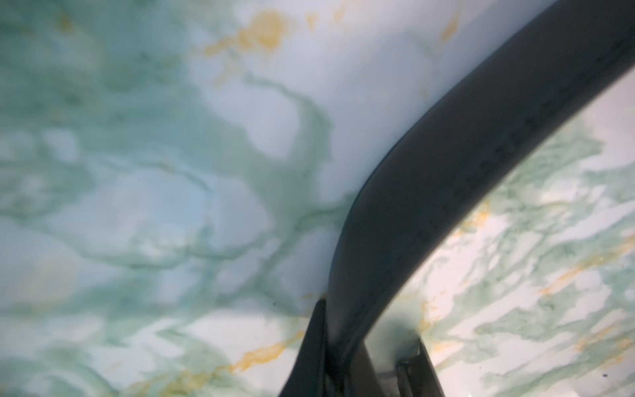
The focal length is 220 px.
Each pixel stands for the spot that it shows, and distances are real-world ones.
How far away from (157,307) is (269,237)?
49mm

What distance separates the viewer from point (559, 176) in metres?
0.091

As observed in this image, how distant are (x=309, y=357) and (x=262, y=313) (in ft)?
0.118

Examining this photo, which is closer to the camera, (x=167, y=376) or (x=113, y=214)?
(x=113, y=214)

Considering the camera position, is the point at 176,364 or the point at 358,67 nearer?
the point at 358,67

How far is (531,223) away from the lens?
0.326 feet

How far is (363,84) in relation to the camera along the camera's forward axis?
2.52 inches

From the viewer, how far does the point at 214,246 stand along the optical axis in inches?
3.00

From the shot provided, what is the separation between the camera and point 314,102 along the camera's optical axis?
64 mm

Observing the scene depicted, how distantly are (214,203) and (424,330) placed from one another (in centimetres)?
11.9

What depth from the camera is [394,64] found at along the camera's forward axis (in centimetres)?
6.3

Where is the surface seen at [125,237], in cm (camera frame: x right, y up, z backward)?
(-6.4, -1.5, -7.0)

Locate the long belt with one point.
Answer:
[446,171]

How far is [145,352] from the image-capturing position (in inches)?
3.52

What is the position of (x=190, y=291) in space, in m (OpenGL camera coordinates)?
(-0.051, -0.036, -0.082)

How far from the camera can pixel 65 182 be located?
6.1 cm
